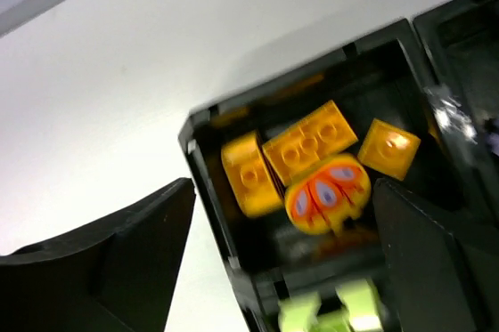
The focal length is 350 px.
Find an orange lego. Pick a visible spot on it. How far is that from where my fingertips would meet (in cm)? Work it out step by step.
Where the fingertips would meet: pixel (282, 186), depth ~ 14.9 cm
Orange lego: pixel (323, 133), depth ~ 25.5 cm
Forward = object depth - fingertip depth = 25.5 - 14.9 = 10.6 cm
Right of the fingertips ~ 3.0 cm
Down from the fingertips ~ -2.3 cm
Total distance = sqrt(forward**2 + right**2 + down**2) = sqrt(10.6**2 + 3.0**2 + (-2.3)**2) = 11.3 cm
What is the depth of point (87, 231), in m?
0.089
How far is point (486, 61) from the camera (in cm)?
24.8
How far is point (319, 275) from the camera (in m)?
0.199
